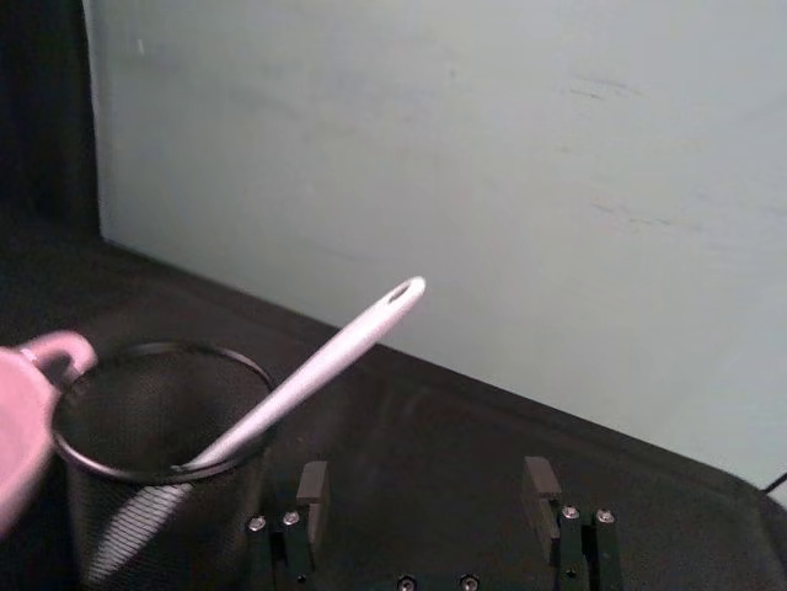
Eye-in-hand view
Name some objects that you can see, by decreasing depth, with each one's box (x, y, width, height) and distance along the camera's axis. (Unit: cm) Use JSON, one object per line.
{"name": "black mesh pencil cup", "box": [52, 344, 221, 247], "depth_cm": 22.5}
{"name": "white spatula", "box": [87, 277, 338, 305], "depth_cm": 17.5}

